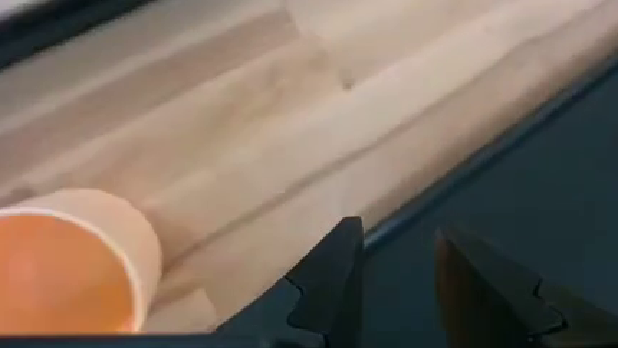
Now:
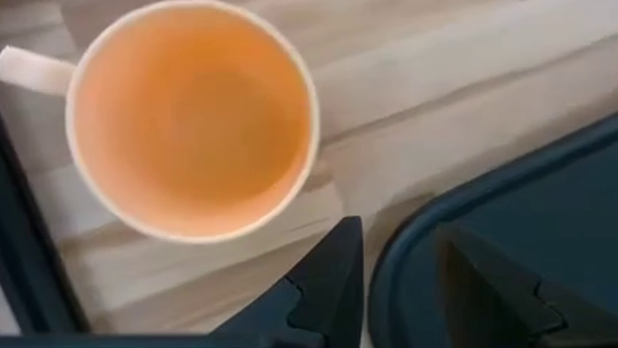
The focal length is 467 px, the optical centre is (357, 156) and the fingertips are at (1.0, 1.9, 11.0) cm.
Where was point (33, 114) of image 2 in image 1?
out of view
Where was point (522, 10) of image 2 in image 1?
[349, 98]
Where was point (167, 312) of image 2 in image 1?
out of view
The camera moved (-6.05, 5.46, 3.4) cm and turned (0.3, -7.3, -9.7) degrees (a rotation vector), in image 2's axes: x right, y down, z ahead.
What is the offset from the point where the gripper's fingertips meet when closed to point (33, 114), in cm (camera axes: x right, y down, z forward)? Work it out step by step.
Match in image 1: out of view, so can't triangulate
Depth by eye ≈ 23.9 cm
Right of the camera ≈ -16.8 cm
Down from the camera ≈ -2.2 cm
From the fingertips = (right, down, depth) − fingertips = (-16.8, -2.2, 23.9) − (1.0, 1.9, 11.0) = (-17.8, -4.1, 12.9) cm
If I closed now, would that point be between the fingertips? no
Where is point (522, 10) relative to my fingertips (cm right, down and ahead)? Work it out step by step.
Match in image 1: (349, 98)
Lens distortion: small
Corrected for the turn = (349, 98) rotated by (-0.3, 7.3, 9.7) degrees = (418, 105)
Disparity in x = 418 − 522 = -104 px
Pixels from centre = 418 − 357 = 61 px
Depth = (focal length × move right − pixels from centre × move ahead) ÷ disparity = (467 × (-6.05) − 61 × 3.4) ÷ (-104) = (-2825.35 − 207.4) ÷ (-104) = -3032.75 ÷ (-104) = 29.2 cm
Right of the camera = (x − centre x) × depth ÷ focal length = (522 − 357) × 29.2 ÷ 467 = 10.3 cm
Down from the camera = (y − centre y) × depth ÷ focal length = (10 − 156) × 29.2 ÷ 467 = -9.1 cm
From the fingertips = (right, down, depth) − fingertips = (10.3, -9.1, 29.2) − (1.0, 1.9, 11.0) = (9.3, -11.0, 18.2) cm
If I closed now, would that point be between the fingertips? no
